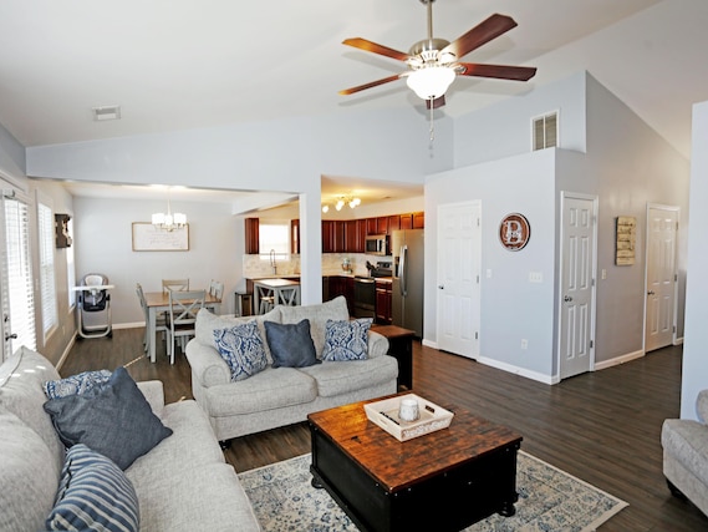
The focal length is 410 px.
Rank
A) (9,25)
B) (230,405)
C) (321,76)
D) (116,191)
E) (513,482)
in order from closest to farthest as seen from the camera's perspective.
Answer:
1. (9,25)
2. (513,482)
3. (230,405)
4. (321,76)
5. (116,191)

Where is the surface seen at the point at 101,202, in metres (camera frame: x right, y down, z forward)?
(-4.55, -1.14, 7.33)

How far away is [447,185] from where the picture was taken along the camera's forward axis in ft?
18.3

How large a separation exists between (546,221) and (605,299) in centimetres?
139

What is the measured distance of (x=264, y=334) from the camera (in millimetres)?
3673

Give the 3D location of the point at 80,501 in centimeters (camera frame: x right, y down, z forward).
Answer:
(-84, 72, 125)

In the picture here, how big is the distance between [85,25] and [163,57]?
0.59m

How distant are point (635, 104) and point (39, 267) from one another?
22.7ft

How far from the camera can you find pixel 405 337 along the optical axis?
411cm

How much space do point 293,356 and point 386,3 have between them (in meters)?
2.74

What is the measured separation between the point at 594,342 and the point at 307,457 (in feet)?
12.2

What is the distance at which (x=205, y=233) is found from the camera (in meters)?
8.34

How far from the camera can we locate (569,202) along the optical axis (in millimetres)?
4464

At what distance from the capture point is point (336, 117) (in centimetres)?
521

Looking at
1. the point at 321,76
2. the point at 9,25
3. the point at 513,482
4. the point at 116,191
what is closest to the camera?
the point at 9,25

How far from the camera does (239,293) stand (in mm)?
8653

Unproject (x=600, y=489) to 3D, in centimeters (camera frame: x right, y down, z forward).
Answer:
(150, 136, 251)

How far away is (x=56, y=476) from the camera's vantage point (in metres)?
1.53

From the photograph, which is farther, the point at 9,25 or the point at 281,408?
the point at 281,408

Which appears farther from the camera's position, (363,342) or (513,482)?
(363,342)

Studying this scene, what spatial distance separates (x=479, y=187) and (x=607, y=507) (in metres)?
3.66

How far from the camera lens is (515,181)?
471 centimetres

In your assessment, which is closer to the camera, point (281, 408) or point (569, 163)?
point (281, 408)
